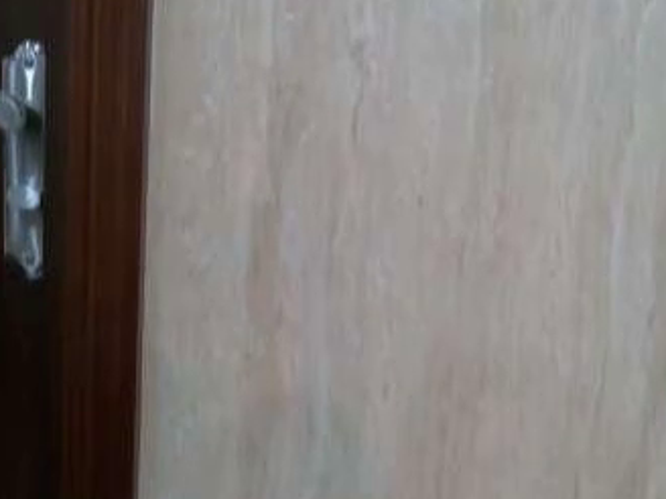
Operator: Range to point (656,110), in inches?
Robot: 21
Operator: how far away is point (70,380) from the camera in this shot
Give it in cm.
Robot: 49
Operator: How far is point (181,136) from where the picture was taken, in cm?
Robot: 51
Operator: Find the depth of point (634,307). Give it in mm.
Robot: 536
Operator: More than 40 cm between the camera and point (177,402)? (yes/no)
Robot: Yes.
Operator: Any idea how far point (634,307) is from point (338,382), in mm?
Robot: 254
